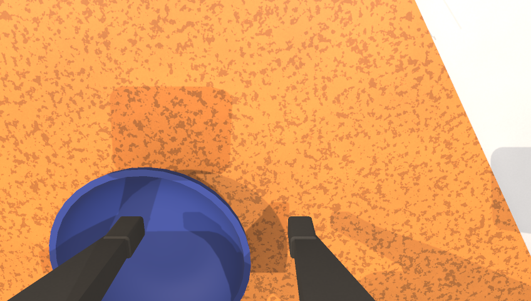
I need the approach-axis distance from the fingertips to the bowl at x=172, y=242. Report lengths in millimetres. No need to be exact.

Around 27 millimetres.

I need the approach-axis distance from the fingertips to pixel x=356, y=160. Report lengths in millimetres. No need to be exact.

Around 32 millimetres.

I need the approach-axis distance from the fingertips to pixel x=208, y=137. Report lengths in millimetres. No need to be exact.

Around 31 millimetres.

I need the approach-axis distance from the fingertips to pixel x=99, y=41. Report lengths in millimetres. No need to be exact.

Around 31 millimetres.

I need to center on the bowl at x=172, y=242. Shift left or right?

Left.

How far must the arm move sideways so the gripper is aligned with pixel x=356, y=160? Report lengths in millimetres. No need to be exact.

Right 66 millimetres.

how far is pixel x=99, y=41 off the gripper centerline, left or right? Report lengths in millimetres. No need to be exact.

Left 53 millimetres.

